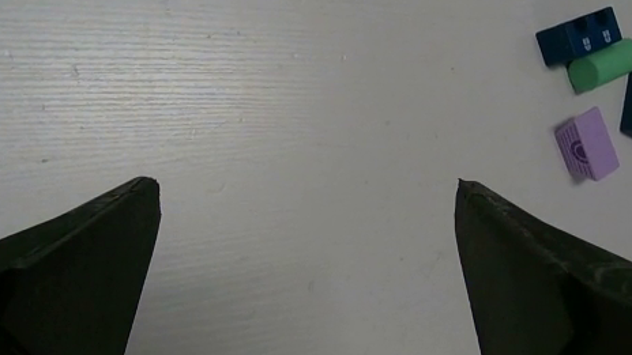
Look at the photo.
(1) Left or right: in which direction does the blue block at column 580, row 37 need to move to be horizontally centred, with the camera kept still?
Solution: left
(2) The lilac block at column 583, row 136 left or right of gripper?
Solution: right
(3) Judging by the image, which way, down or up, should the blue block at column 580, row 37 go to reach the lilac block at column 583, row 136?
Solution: down
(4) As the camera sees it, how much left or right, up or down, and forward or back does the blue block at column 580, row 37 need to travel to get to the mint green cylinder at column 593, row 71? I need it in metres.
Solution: right by 0.014 meters, down by 0.025 meters and forward by 0.009 meters
